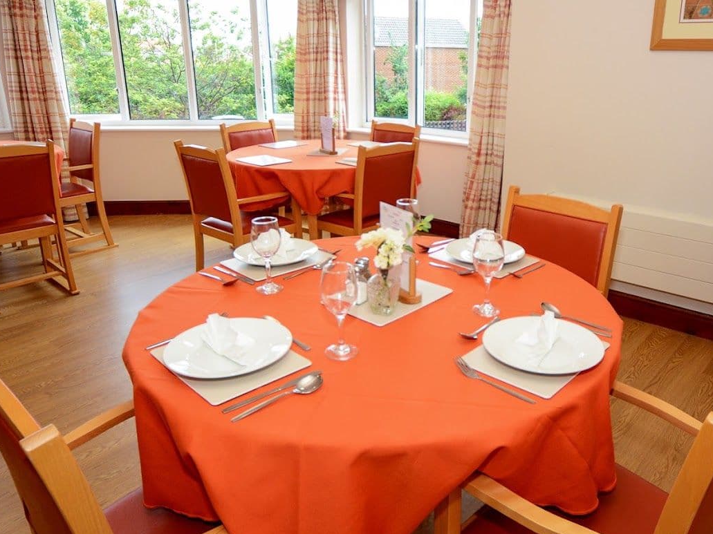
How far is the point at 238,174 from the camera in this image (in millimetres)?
3481

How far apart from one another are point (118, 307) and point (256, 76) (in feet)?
9.13

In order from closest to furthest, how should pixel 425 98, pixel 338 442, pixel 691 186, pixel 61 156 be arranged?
pixel 338 442 < pixel 691 186 < pixel 61 156 < pixel 425 98

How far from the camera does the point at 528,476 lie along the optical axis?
1122 millimetres

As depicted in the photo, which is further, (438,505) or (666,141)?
(666,141)

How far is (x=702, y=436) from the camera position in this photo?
2.69ft

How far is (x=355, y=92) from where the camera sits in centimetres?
514

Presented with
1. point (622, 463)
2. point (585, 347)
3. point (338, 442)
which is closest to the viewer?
point (338, 442)

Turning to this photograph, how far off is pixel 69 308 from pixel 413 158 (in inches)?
85.8

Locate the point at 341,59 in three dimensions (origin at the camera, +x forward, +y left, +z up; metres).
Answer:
(4.97, 0.13, 1.83)

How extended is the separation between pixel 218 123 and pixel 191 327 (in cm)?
435

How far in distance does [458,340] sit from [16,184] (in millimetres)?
2874

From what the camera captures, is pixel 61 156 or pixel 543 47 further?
pixel 61 156

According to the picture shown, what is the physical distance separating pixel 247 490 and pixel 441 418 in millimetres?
369

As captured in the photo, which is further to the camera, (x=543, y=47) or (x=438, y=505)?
(x=543, y=47)

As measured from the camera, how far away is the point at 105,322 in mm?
3240

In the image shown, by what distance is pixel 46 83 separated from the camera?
4.85m

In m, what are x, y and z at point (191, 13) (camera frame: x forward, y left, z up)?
(5.10, 1.47, 2.27)

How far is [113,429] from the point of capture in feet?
7.41

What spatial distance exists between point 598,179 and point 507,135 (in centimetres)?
59

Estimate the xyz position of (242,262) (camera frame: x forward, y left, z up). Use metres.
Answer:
(1.79, 0.35, 0.01)

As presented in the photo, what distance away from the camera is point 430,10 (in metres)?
4.47

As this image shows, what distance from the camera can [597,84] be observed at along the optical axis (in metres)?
2.83
